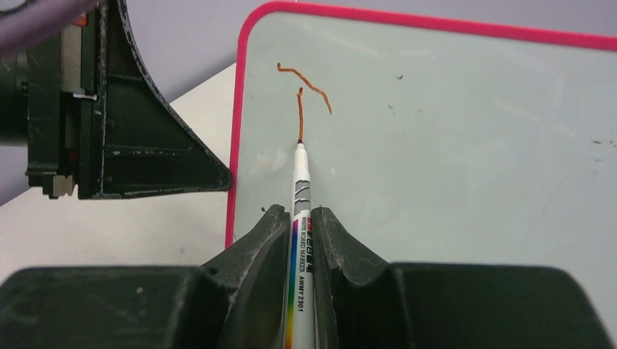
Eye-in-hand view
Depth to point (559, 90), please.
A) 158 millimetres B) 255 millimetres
A
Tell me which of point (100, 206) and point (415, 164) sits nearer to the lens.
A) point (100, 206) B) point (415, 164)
B
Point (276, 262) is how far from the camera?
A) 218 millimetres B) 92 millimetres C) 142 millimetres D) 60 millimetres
B
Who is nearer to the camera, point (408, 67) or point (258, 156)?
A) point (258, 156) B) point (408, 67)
B
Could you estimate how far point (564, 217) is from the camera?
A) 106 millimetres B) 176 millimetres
B
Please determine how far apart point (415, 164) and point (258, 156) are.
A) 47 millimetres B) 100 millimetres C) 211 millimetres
B
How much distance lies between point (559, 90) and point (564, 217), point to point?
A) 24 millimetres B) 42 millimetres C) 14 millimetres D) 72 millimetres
D
